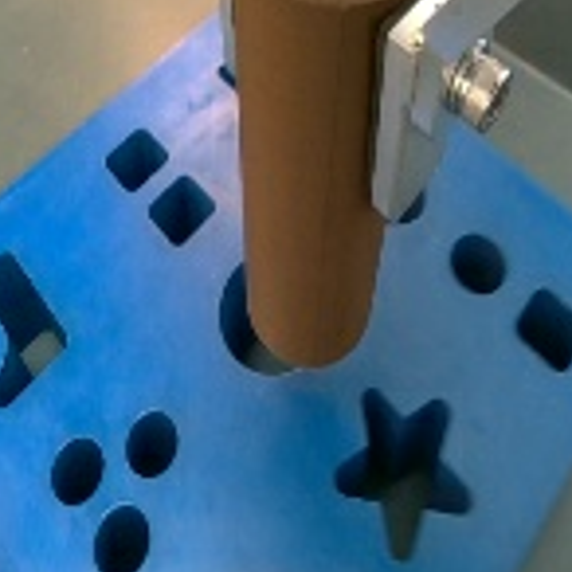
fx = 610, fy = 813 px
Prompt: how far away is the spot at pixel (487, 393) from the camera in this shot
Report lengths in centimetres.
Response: about 22.0 cm

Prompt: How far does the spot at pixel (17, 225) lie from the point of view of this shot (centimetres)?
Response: about 26.2 cm

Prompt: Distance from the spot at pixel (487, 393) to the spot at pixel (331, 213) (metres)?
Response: about 0.113 m

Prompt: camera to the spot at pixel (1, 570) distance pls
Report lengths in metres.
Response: about 0.202 m

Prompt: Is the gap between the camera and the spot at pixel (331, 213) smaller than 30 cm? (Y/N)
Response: Y

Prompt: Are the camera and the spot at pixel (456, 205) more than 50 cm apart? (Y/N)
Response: N

